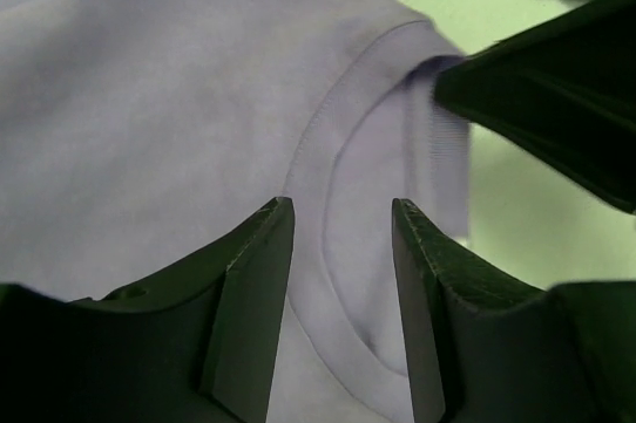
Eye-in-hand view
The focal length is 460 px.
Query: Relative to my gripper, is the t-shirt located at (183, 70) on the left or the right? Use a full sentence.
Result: With the gripper as reference, the t-shirt located at (183, 70) sits to the left.
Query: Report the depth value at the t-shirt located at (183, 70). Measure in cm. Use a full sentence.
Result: The photo places the t-shirt located at (183, 70) at a depth of 22 centimetres.
